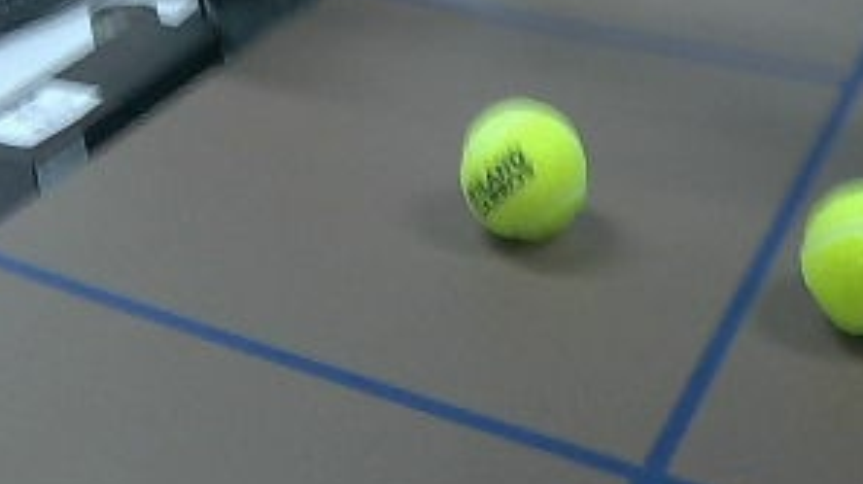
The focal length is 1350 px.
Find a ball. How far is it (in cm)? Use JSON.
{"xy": [526, 155], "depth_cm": 70.2}
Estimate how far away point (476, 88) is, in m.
0.891
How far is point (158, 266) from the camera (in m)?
0.719
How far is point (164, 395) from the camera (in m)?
0.624
